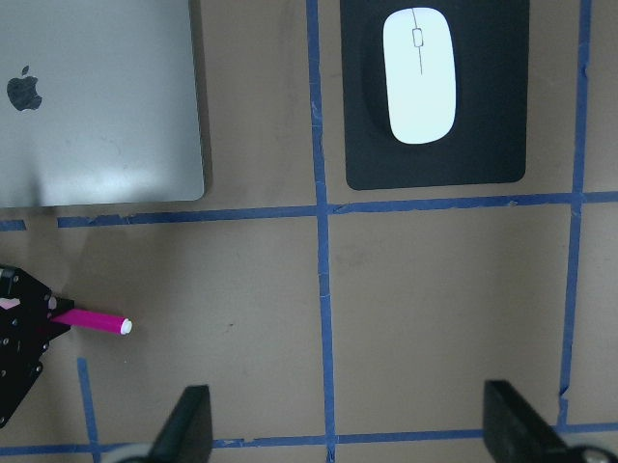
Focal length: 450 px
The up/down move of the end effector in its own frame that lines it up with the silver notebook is 5 inches up.
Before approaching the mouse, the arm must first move 3 inches to the right and 7 inches up.
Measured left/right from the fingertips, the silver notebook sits 8 inches to the left.
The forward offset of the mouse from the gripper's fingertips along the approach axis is 9 inches.
